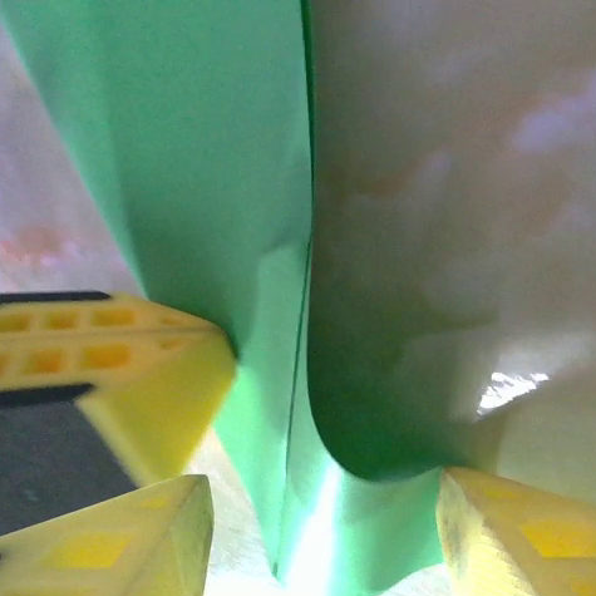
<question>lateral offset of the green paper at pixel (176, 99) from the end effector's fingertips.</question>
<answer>Best guess: 3.2 cm to the left.</answer>
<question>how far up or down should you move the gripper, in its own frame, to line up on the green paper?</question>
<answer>I'd say 6.8 cm up.</answer>
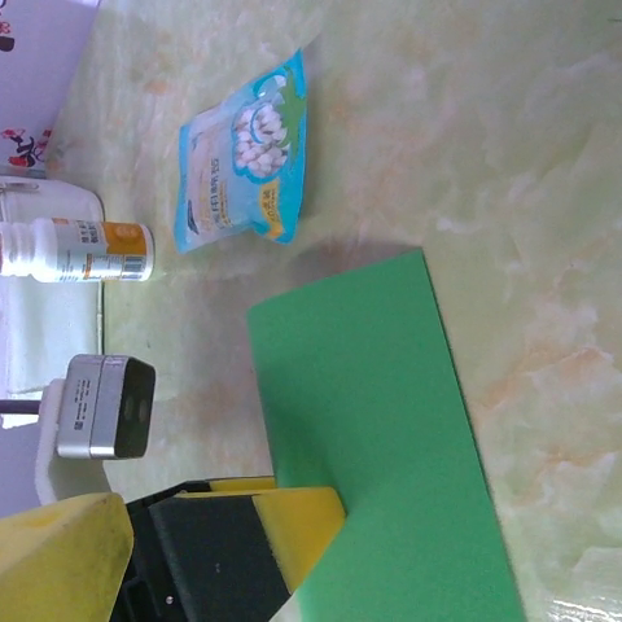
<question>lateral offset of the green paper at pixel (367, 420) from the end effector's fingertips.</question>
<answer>Best guess: 0.3 cm to the left.</answer>
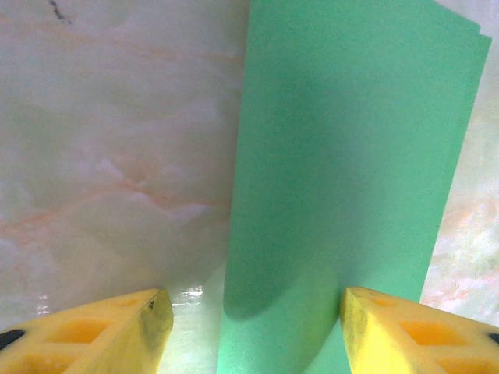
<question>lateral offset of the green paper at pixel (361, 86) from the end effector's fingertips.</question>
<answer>Best guess: 3.3 cm to the right.</answer>
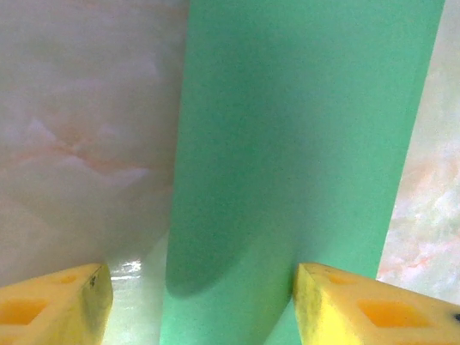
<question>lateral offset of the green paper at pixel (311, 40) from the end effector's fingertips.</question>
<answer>Best guess: 3.0 cm to the right.</answer>
